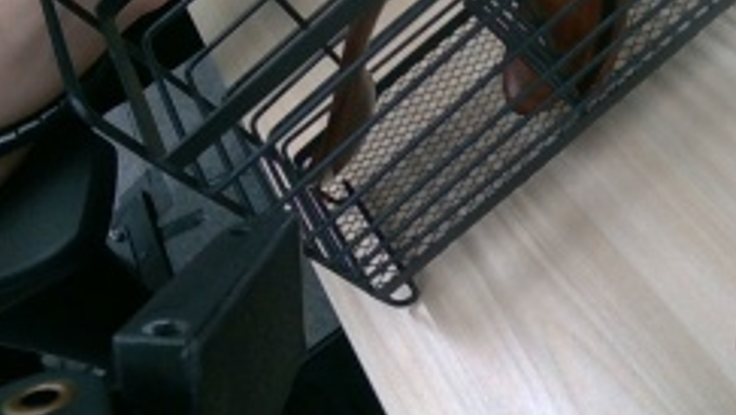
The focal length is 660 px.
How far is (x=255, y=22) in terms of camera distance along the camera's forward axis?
1.289 ft

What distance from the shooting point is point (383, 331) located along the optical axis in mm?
265

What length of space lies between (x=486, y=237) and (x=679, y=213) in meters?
0.074

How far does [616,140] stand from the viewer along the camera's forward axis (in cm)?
24.1

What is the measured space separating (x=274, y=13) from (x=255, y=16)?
0.045 ft

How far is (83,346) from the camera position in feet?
1.548

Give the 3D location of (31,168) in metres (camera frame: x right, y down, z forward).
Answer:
(-0.175, -0.021, 0.374)

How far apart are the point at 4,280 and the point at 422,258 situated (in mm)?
232

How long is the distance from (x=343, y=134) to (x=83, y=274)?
26.5cm

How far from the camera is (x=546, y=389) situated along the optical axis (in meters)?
0.220

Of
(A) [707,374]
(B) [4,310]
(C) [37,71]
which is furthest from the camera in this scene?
(B) [4,310]

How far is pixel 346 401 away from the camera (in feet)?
1.234

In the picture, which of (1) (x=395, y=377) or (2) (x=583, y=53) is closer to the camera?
(2) (x=583, y=53)

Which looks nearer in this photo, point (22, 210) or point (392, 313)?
point (392, 313)

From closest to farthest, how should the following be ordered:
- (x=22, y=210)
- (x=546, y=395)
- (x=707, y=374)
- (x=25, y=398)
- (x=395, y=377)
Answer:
(x=25, y=398)
(x=707, y=374)
(x=546, y=395)
(x=395, y=377)
(x=22, y=210)

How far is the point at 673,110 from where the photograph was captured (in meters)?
0.233

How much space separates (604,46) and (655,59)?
0.024m

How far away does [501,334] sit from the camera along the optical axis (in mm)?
237

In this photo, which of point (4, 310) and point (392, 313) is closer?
point (392, 313)

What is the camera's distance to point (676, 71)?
0.239 metres

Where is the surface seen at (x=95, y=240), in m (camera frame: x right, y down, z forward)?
(-0.135, 0.017, 0.354)

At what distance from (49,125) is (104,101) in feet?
0.097

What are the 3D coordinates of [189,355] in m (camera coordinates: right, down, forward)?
(-0.017, 0.014, 0.067)
